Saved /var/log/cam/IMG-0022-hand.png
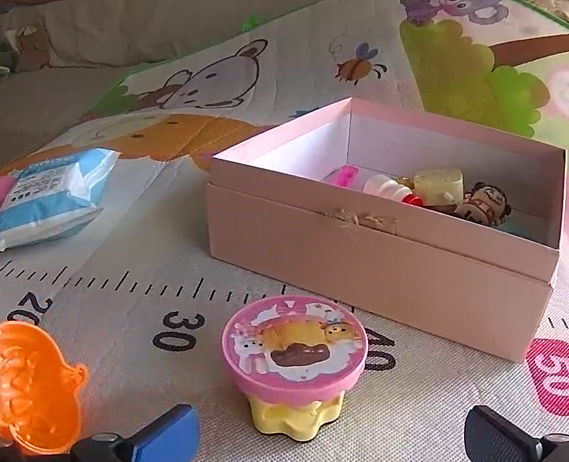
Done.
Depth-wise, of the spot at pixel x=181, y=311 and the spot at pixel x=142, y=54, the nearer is the spot at pixel x=181, y=311.
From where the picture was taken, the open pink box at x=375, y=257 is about twenty-four centimetres away.
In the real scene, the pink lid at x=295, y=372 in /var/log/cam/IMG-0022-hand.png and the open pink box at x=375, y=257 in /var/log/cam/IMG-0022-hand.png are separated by nine centimetres, point to point.
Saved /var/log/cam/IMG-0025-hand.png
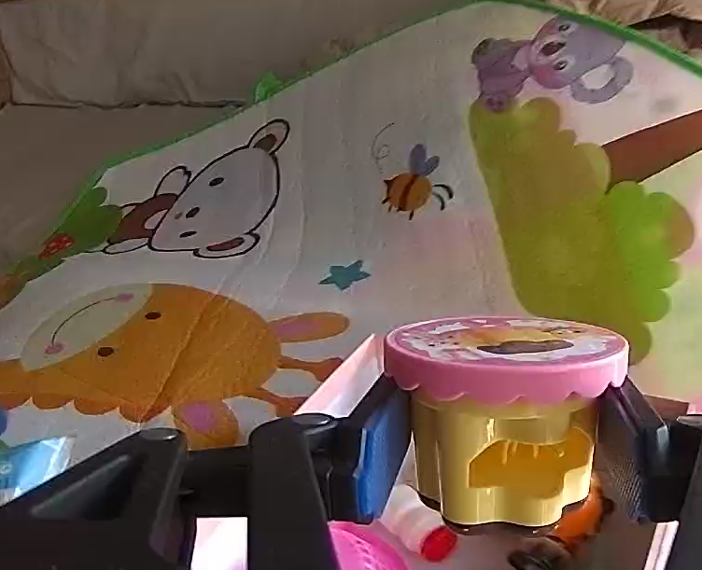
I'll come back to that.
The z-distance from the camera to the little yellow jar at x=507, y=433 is twelve centimetres.
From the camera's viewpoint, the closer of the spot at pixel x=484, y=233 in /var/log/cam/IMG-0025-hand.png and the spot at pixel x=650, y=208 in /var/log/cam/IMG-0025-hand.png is the spot at pixel x=650, y=208 in /var/log/cam/IMG-0025-hand.png.
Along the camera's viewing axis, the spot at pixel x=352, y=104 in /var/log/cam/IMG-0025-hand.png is seventy-five centimetres out.
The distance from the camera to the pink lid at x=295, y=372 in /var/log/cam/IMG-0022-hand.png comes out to sixteen centimetres.
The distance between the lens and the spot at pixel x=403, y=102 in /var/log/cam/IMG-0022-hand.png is fifty-seven centimetres.
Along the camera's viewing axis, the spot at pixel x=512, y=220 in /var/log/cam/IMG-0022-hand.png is thirty-four centimetres out.
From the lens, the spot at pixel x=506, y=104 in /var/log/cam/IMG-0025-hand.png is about sixty centimetres away.
